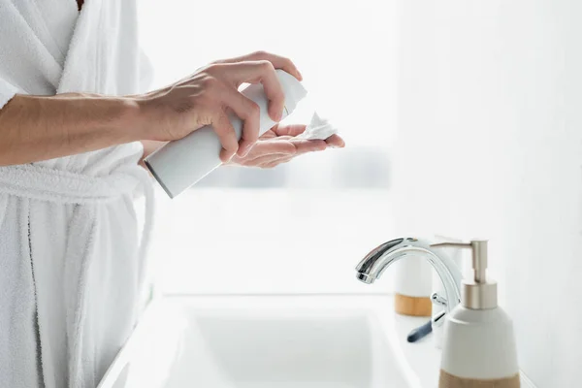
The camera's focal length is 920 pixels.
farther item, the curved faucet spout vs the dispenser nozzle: The curved faucet spout
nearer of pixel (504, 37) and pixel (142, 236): Pixel (504, 37)
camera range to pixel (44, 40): 107.8 cm
